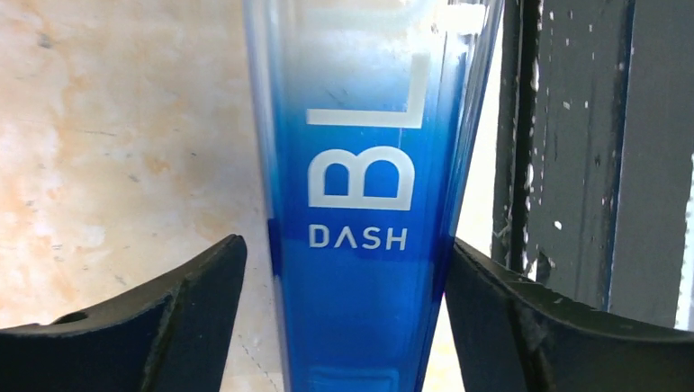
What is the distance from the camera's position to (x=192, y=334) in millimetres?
97

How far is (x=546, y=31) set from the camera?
0.24 m

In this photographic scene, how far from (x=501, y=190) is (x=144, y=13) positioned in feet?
0.78

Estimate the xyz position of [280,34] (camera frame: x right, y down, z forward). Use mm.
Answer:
(-16, -39, 93)

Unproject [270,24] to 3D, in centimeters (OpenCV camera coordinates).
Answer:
(-1.8, -4.1, 9.2)

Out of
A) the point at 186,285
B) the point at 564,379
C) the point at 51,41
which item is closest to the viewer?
the point at 564,379

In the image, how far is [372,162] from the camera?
109 mm

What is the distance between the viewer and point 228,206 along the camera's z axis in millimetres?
230

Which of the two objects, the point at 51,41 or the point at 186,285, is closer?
the point at 186,285

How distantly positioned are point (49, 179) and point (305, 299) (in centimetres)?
18.2

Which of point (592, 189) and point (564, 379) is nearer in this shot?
point (564, 379)

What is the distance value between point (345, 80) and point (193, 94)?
0.501 ft

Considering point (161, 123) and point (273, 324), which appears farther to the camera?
point (273, 324)

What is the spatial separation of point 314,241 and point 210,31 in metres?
0.16

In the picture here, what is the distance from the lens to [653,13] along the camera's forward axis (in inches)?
9.80

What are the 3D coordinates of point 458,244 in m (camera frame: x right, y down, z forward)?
(0.038, 0.016, 0.132)

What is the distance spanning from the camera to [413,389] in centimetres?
14.8

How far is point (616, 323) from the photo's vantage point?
0.233ft

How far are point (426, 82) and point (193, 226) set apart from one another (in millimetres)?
176

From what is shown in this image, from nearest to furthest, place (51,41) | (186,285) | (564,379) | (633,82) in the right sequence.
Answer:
(564,379), (186,285), (51,41), (633,82)

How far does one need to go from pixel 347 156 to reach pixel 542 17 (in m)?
0.21

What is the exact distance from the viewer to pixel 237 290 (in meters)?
0.14

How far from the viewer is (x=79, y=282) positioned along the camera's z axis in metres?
0.22
